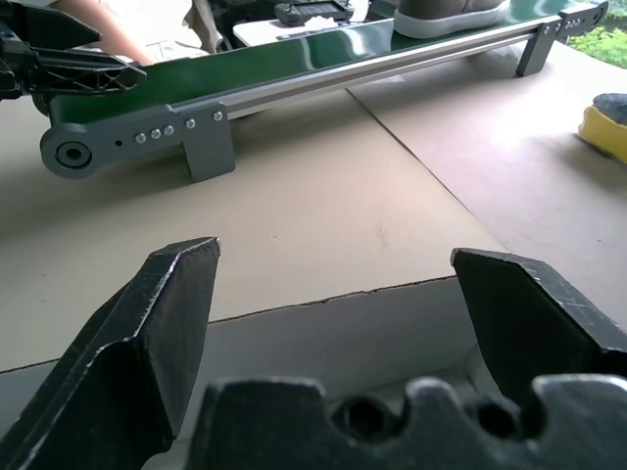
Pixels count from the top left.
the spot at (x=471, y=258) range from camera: 0.09 meters
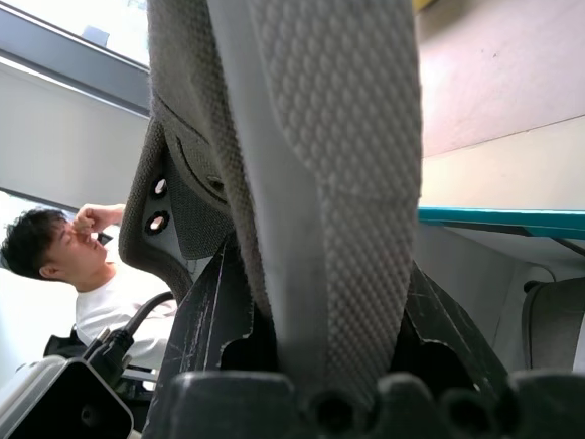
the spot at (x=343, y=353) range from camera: 0.06 meters
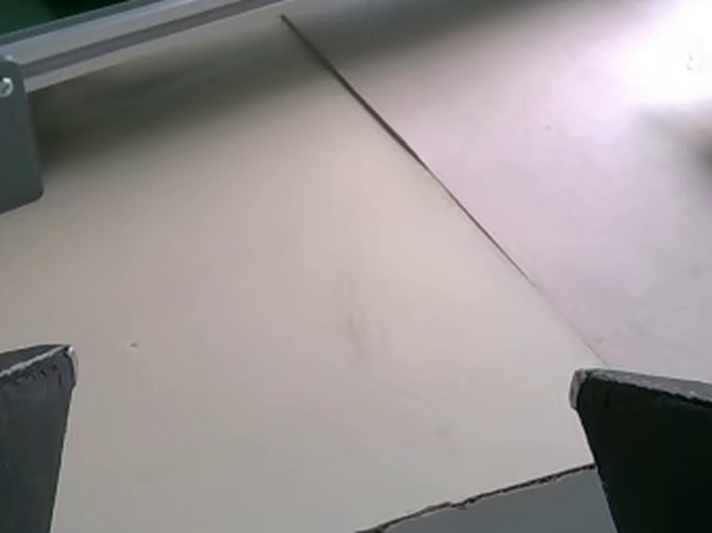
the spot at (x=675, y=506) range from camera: 0.08 meters
